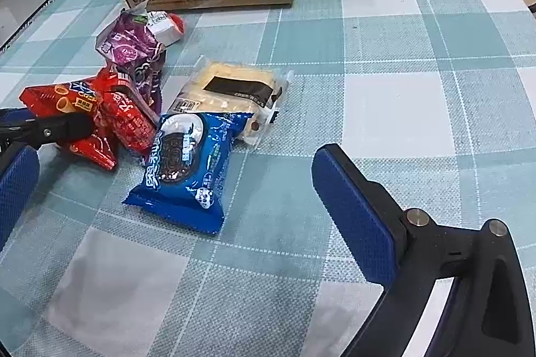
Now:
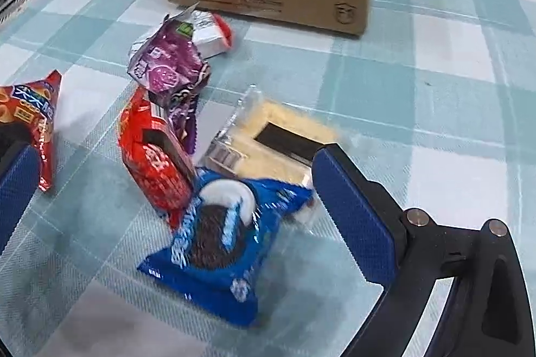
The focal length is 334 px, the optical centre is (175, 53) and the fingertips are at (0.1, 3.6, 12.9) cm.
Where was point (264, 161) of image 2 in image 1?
[213, 103]
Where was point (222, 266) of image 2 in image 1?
[185, 178]
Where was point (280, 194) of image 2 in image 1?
[224, 118]
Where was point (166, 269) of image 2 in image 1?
[144, 194]
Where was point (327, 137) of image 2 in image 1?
[266, 78]
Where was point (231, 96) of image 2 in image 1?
[188, 69]
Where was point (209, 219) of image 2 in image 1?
[170, 145]
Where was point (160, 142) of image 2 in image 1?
[125, 92]
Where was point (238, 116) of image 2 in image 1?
[191, 78]
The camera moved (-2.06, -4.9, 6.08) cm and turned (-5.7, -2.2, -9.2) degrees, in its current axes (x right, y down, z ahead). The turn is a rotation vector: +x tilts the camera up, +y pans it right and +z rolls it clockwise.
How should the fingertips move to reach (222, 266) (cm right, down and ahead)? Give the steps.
In image 1: (185, 178)
Lens distortion: too large to triangulate
Estimated depth ≈ 14.4 cm
Right of the camera ≈ 2.4 cm
Down from the camera ≈ 10.8 cm
From the fingertips = (right, down, depth) − fingertips = (2.4, 10.8, 14.4) − (0.1, 3.6, 12.9) = (2.3, 7.2, 1.5) cm
Would closing now pinch that exact spot? no
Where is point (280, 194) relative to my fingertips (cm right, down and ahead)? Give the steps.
In image 1: (224, 118)
Lens distortion: too large to triangulate
Estimated depth ≈ 16.3 cm
Right of the camera ≈ 5.7 cm
Down from the camera ≈ 7.6 cm
From the fingertips = (right, down, depth) − fingertips = (5.7, 7.6, 16.3) − (0.1, 3.6, 12.9) = (5.6, 4.0, 3.4) cm
Would closing now pinch that exact spot? no
